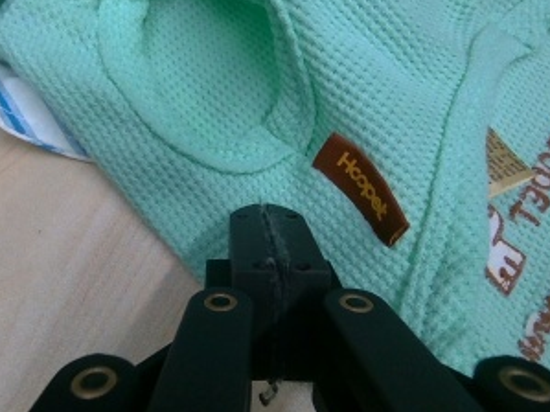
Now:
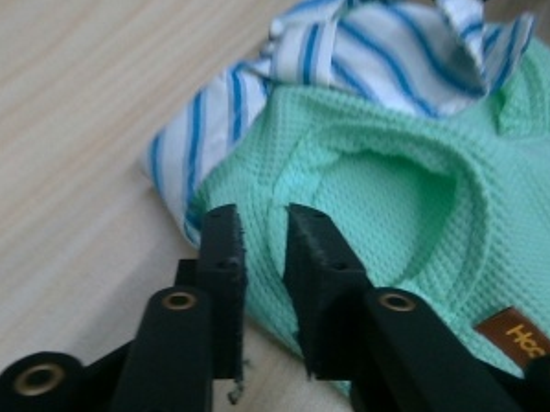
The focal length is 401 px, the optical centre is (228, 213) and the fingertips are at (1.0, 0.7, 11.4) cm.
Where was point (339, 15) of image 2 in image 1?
out of view
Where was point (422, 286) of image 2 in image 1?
[271, 129]
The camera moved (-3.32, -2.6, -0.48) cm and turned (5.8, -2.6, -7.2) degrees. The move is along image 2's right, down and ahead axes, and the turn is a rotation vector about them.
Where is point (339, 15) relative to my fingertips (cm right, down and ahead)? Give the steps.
Match in image 1: out of view, so can't triangulate
Depth by eye ≈ 14.1 cm
Right of the camera = (x − centre x) × depth / focal length = (339 − 228) × 14.1 / 401 = 3.9 cm
Down from the camera = (y − centre y) × depth / focal length = (15 − 213) × 14.1 / 401 = -7.0 cm
From the fingertips = (right, down, depth) − fingertips = (3.9, -7.0, 14.1) − (1.0, 0.7, 11.4) = (2.9, -7.7, 2.7) cm
Between the fingers? no
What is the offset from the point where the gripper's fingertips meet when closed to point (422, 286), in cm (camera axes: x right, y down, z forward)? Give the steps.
Match in image 1: (271, 129)
Lens distortion: small
With the camera's turn undone = (271, 129) rotated by (-5.8, 2.6, 7.2) degrees = (296, 177)
Shift in x = 296 − 422 = -126 px
Pixels from centre = 296 − 228 = 68 px
Depth = (focal length × move right − pixels from centre × move ahead) / shift = (401 × (-3.32) − 68 × (-0.48)) / (-126) = (-1331.32 − (-32.64)) / (-126) = -1298.68 / (-126) = 10.3 cm
Right of the camera = (x − centre x) × depth / focal length = (422 − 228) × 10.3 / 401 = 5.0 cm
Down from the camera = (y − centre y) × depth / focal length = (286 − 213) × 10.3 / 401 = 1.9 cm
From the fingertips = (right, down, depth) − fingertips = (5.0, 1.9, 10.3) − (1.0, 0.7, 11.4) = (4.0, 1.2, -1.1) cm
Between the fingers? maybe
